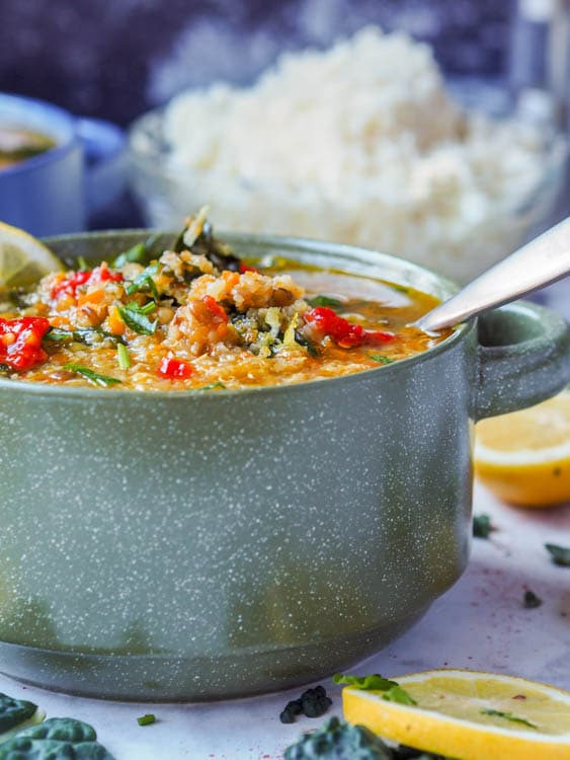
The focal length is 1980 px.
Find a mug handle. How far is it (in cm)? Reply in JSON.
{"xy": [102, 161], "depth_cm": 79.6}
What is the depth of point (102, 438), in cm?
42.4
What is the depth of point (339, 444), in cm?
43.4
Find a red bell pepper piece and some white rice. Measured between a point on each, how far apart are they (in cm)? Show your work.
Red bell pepper piece: pixel (343, 328), depth ~ 47.7 cm
White rice: pixel (358, 155), depth ~ 77.8 cm
Offset in the image plane ~ 7.7 cm
Depth offset = 77.8 - 47.7 = 30.1 cm
Total distance = sqrt(offset in the image plane**2 + depth offset**2) = sqrt(7.7**2 + 30.1**2) = 31.1 cm
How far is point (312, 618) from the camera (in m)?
0.443
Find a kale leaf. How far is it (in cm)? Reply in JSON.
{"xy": [207, 245], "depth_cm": 52.2}
